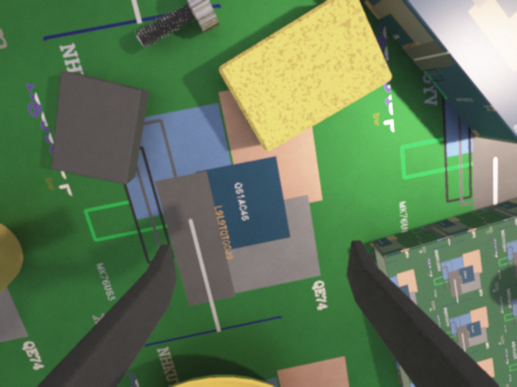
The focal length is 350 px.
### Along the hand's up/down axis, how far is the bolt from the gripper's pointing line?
up: 0.084 m

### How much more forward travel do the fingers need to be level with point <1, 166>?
0.103 m

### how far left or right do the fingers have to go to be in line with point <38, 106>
left: 0.146 m

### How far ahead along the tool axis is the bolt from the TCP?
0.117 m

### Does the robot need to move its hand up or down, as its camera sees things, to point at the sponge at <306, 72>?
up

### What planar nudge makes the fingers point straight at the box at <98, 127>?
left: 0.099 m, up: 0.026 m

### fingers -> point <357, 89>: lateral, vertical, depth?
right: 0.059 m, up: 0.048 m, forward: 0.098 m

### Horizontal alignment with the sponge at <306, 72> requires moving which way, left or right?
right

